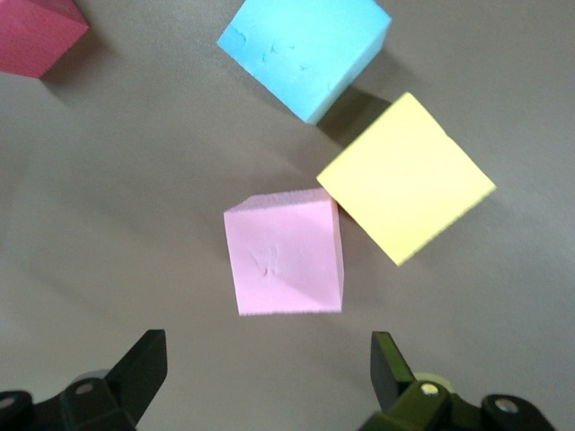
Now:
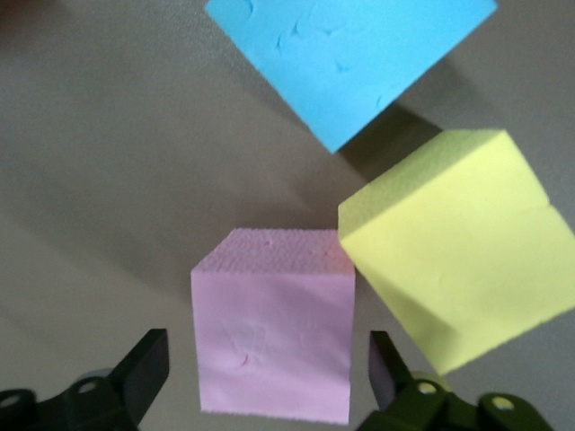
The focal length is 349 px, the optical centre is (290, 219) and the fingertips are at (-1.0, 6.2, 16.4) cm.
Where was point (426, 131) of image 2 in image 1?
[380, 105]
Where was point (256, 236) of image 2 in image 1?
[267, 197]
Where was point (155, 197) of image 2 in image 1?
[192, 180]
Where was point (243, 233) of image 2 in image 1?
[258, 196]
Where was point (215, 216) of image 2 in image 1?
[237, 189]
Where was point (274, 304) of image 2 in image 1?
[280, 229]
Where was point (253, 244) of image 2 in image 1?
[265, 200]
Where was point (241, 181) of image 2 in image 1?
[253, 160]
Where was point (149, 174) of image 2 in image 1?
[186, 163]
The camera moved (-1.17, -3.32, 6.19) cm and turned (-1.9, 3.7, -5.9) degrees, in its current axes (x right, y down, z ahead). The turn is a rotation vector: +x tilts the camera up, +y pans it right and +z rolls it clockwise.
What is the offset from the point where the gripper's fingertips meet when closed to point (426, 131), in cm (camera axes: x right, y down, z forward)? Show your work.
Match in image 1: (380, 105)
Lens distortion: small
Corrected for the turn = (380, 105) rotated by (1.9, -3.7, 5.9) degrees = (369, 103)
Parallax in x = 369 - 426 = -57 px
Pixels from centre = 369 - 290 = 79 px
Depth = (focal length * move right - pixels from centre * move ahead) / parallax = (349 * (-1.17) - 79 * 6.19) / (-57) = (-408.33 - 489.01) / (-57) = -897.34 / (-57) = 15.7 cm
Right of the camera = (x - centre x) * depth / focal length = (426 - 290) * 15.7 / 349 = 6.1 cm
Down from the camera = (y - centre y) * depth / focal length = (131 - 219) * 15.7 / 349 = -4.0 cm
Offset = (right, down, depth) - fingertips = (6.1, -4.0, 15.7) - (-1.0, 6.2, 16.4) = (7.1, -10.2, -0.7) cm
Between the fingers? no
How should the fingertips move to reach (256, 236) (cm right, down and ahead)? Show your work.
Match in image 1: (267, 197)
Lens distortion: small
Corrected for the turn = (267, 197) rotated by (1.9, -3.7, 5.9) degrees = (247, 182)
Parallax in y = 182 - 236 = -54 px
Pixels from centre = 182 - 219 = -37 px
Depth = (focal length * move down - pixels from centre * move ahead) / parallax = (349 * (-3.32) - (-37) * 6.19) / (-54) = (-1158.68 - (-229.03)) / (-54) = -929.65 / (-54) = 17.2 cm
Right of the camera = (x - centre x) * depth / focal length = (256 - 290) * 17.2 / 349 = -1.7 cm
Down from the camera = (y - centre y) * depth / focal length = (236 - 219) * 17.2 / 349 = 0.8 cm
Offset = (right, down, depth) - fingertips = (-1.7, 0.8, 17.2) - (-1.0, 6.2, 16.4) = (-0.7, -5.4, 0.8) cm
Between the fingers? no
